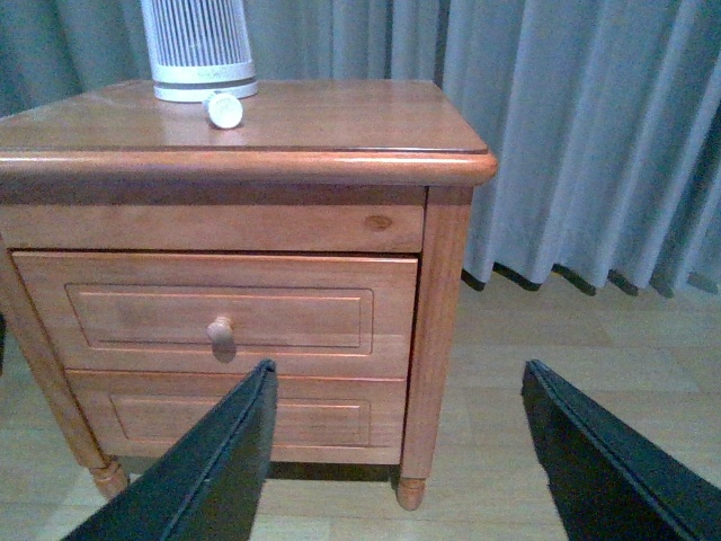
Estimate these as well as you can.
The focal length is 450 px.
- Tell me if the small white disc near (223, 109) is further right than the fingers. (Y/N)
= N
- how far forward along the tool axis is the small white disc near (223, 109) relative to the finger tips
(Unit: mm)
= 389
